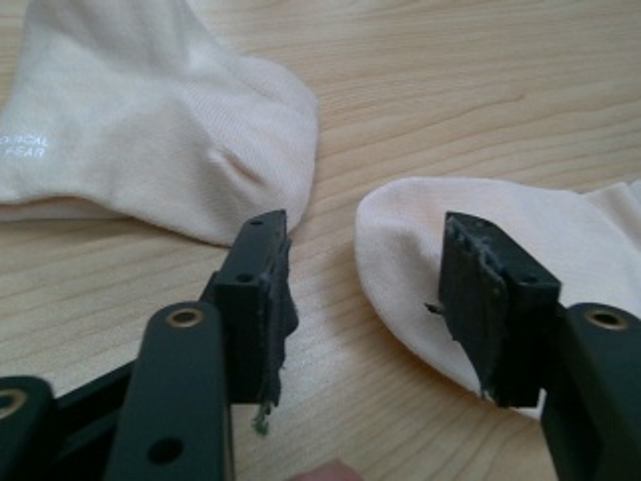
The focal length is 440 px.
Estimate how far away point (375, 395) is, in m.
0.114
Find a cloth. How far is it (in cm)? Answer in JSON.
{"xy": [155, 129], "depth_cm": 12.6}
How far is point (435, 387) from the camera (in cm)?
11.9
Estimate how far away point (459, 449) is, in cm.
11.2
